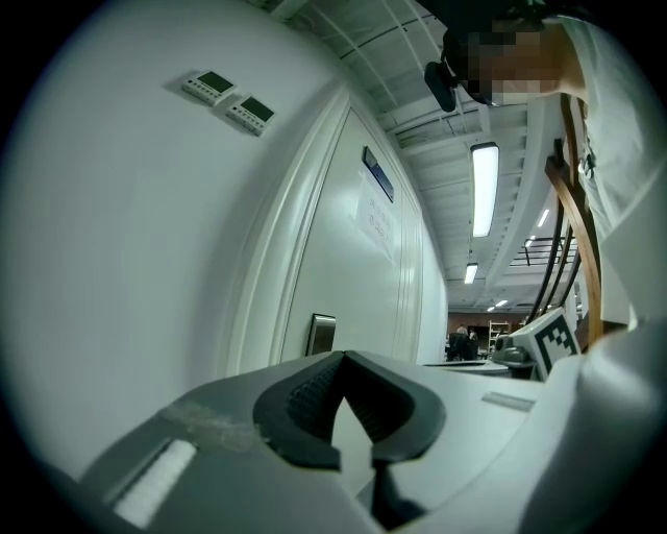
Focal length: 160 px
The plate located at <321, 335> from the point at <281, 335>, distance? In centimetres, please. 9.7 centimeters
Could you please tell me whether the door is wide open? No, it looks closed.
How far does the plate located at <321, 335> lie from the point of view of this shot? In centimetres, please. 33.1 centimeters
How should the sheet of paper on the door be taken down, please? Gently, peeling it from the edges.
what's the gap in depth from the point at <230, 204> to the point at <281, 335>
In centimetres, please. 5.9 centimeters
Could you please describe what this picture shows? A fisheye view past a black gripper shows a pale wall with a closed door and two small wall-mounted panels, a person leaning in at the upper right, and a room with bright ceiling lights beyond.
